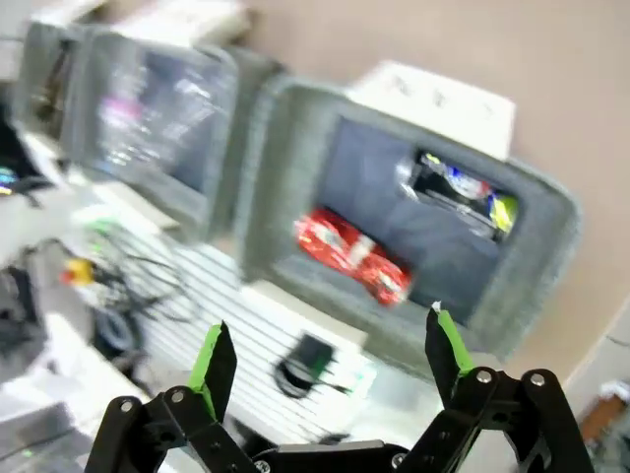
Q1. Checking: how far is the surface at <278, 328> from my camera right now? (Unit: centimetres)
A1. 47cm

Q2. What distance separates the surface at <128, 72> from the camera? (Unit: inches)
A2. 17in

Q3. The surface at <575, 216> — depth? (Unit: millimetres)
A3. 278mm

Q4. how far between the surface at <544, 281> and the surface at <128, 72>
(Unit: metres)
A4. 0.60m

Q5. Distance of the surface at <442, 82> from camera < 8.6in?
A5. no

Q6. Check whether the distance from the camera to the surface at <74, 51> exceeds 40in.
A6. no

